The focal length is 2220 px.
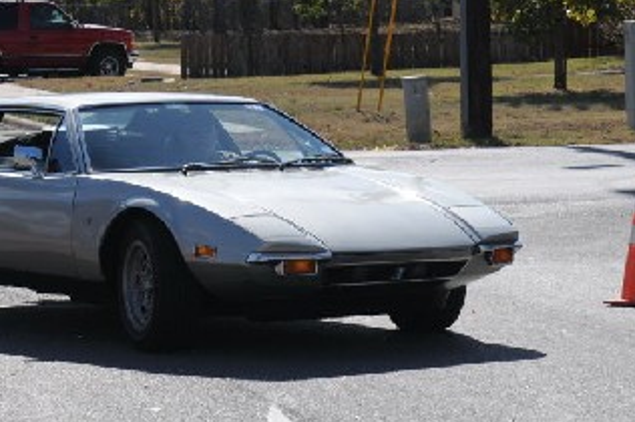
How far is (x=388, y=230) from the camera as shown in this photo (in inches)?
430

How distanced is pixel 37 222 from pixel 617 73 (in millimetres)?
35837

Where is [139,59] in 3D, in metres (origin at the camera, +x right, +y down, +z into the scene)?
(-5.34, -4.56, 66.36)

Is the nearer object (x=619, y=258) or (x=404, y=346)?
(x=404, y=346)

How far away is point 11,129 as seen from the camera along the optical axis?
12.6 metres

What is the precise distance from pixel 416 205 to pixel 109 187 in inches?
62.1

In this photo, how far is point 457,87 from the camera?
1710 inches

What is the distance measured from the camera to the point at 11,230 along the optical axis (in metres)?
12.0

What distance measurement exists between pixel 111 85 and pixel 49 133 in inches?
1316

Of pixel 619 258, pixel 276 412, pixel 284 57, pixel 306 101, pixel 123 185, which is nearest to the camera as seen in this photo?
pixel 276 412

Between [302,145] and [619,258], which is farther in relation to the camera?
[619,258]

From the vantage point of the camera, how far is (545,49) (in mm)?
57842

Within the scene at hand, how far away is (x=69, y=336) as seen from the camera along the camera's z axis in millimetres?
11995

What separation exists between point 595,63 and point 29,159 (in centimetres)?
4071

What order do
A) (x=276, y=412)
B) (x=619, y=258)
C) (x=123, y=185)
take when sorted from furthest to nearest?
(x=619, y=258) → (x=123, y=185) → (x=276, y=412)

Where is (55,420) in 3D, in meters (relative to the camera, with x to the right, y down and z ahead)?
(-1.11, 0.89, 9.34)

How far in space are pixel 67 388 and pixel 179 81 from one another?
39900mm

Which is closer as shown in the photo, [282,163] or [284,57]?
[282,163]

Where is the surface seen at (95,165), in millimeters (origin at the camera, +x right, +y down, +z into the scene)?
(-1179, -240, 11729)

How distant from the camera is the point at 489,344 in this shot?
38.0 feet

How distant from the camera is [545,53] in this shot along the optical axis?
58.0 m

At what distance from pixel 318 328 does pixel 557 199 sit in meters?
8.46

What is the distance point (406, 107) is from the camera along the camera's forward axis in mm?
29233
